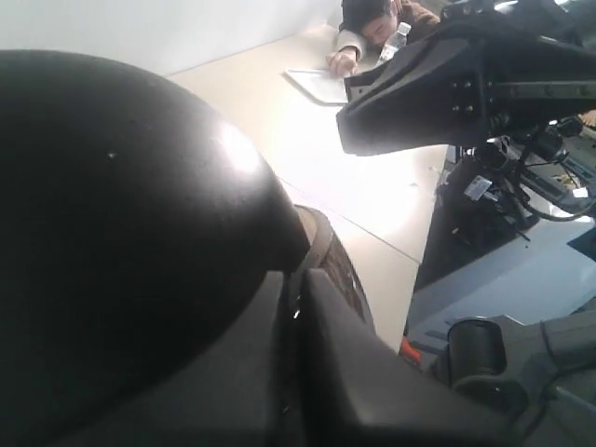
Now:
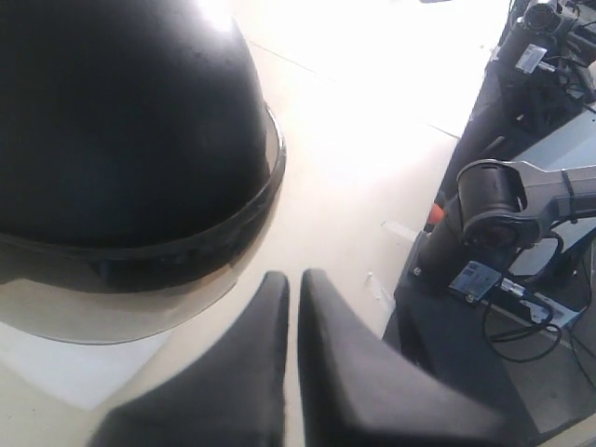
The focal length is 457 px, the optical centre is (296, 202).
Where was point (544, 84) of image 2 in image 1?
[486, 210]
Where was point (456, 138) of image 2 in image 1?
[417, 262]
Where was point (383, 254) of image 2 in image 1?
hidden
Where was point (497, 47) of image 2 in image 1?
[445, 172]
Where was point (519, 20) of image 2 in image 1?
[468, 152]
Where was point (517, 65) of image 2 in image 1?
[465, 192]
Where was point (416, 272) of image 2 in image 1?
hidden
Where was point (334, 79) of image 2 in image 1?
[302, 189]
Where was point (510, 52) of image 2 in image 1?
[459, 179]
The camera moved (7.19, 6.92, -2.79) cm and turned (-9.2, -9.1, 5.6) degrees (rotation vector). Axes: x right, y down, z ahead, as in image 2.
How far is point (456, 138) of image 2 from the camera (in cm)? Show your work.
Same point in image 1: (417, 262)
Lens distortion: small
Corrected for the turn = (417, 262) rotated by (9.2, 9.1, -5.6) degrees = (500, 173)
Shift in x = 500 - 456 = 44 px
Pixels from centre = 500 - 296 = 204 px
Depth = (focal length * move right - pixels from centre * move ahead) / shift = (457 * 7.19 - 204 * (-2.79)) / 44 = (3285.83 - (-569.16)) / 44 = 3854.99 / 44 = 87.6 cm
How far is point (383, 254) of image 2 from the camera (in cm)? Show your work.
Same point in image 1: hidden, so can't triangulate
Depth: about 63.5 cm
